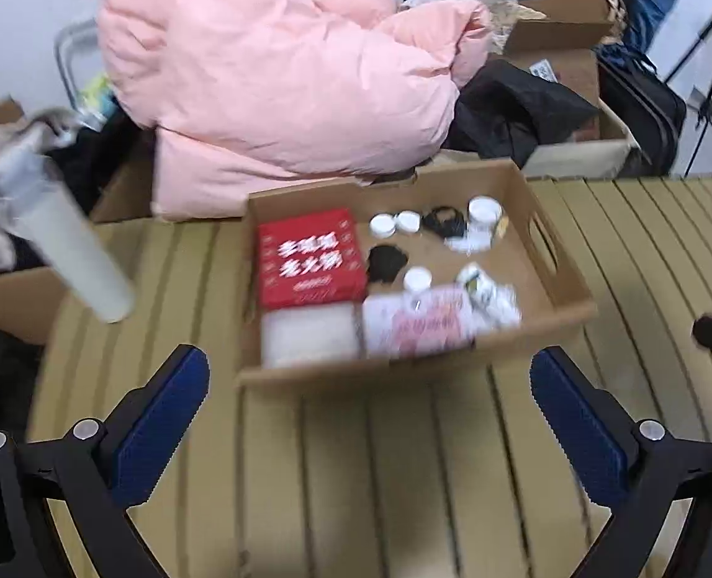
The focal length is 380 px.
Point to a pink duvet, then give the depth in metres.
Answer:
[272, 79], 0.348 metres

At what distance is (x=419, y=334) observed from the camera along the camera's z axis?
1.144ft

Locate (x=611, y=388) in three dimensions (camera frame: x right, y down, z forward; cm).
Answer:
(25.2, 10.9, 31.3)

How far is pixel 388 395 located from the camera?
33.8 cm

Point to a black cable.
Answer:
[446,222]

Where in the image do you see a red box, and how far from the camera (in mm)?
[309, 256], 390 mm

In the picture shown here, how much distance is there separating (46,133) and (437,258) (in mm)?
685

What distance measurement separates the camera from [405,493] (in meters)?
0.286

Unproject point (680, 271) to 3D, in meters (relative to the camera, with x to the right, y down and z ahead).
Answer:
(0.429, -0.006, 0.373)

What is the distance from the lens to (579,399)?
7.9cm

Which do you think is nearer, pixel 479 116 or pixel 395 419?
pixel 395 419

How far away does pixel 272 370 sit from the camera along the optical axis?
0.934ft

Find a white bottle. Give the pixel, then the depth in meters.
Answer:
(486, 290), 0.362 meters

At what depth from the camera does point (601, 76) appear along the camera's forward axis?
562mm

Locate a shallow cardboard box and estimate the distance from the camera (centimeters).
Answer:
(557,253), 34.0 centimeters

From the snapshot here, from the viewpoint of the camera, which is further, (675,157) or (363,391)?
(675,157)

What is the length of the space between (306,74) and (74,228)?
0.289 metres

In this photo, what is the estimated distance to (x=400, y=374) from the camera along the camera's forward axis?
31.6 centimetres

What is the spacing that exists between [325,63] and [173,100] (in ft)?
0.589

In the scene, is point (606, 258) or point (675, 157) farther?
point (675, 157)

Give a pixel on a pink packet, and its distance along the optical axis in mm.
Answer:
[421, 324], 353 mm

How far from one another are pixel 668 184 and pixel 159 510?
0.817 m

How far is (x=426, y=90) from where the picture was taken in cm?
39.2
